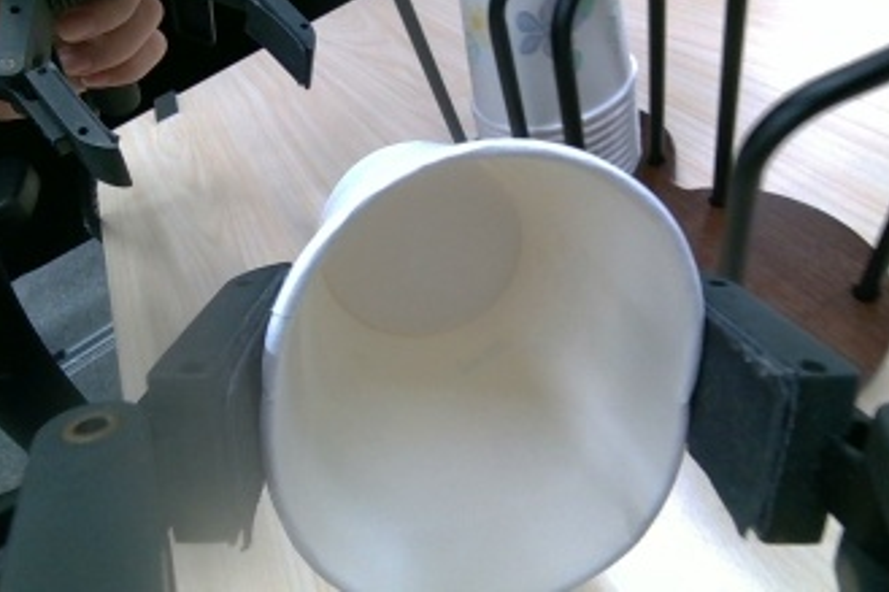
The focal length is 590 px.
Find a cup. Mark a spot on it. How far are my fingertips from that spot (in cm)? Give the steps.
Where the fingertips would meet: at (469, 301), depth ≈ 11.2 cm
Cup: at (485, 331), depth ≈ 14.1 cm
Ahead = object depth - fingertip depth = 14.1 - 11.2 = 2.9 cm
Right of the fingertips ≈ 0.6 cm
Down from the fingertips ≈ 0.9 cm
Distance = √(ahead² + right² + down²) = √(2.9² + 0.6² + 0.9²) = 3.1 cm
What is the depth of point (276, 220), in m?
0.348
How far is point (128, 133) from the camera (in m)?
0.500
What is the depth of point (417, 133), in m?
0.364
